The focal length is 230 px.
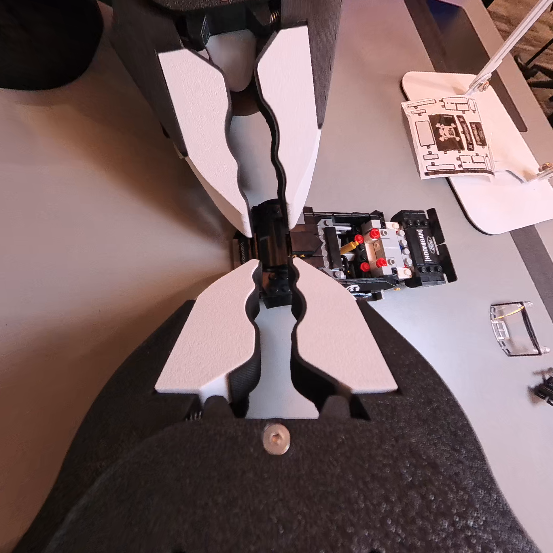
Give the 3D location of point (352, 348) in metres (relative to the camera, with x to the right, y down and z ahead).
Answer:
(0.024, 0.023, 0.075)

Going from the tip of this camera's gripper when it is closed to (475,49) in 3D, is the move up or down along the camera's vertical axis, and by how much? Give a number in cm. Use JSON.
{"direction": "up", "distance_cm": 34.3}

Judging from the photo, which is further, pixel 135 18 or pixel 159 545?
pixel 135 18

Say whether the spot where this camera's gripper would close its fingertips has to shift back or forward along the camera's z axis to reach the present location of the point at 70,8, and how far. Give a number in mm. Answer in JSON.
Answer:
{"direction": "forward", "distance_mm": 32}

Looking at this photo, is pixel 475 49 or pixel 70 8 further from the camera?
pixel 475 49

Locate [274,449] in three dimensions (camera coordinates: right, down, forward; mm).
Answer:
(0, 39, 53)

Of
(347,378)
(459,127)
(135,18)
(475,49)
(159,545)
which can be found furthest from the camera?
(475,49)

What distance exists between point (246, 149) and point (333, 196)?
87 mm

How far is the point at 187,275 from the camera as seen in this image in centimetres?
16.2

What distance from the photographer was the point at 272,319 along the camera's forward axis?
0.554 ft

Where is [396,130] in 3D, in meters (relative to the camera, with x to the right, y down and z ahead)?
(0.134, -0.165, 0.261)

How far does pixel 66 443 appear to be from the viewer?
0.403 ft

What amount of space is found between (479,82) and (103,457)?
0.46m

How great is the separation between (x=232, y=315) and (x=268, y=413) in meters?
0.10

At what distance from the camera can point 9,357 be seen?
126mm

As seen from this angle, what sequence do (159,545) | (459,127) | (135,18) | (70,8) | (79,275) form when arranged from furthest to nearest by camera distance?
(459,127) → (70,8) → (79,275) → (135,18) → (159,545)

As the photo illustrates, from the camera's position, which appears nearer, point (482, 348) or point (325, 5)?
point (325, 5)

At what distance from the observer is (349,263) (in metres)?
0.19

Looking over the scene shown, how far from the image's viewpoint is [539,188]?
0.29m

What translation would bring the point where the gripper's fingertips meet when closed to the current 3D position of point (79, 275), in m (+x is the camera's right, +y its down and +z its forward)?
(-0.123, 0.008, 0.001)

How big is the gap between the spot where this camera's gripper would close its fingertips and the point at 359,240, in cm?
8.1

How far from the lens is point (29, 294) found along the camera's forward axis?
13.6cm

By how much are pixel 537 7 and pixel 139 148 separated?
37.8 centimetres

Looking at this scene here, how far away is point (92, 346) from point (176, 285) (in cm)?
5.8

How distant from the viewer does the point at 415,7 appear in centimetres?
34.6

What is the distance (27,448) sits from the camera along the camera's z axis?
11.9 cm

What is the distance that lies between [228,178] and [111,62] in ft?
0.58
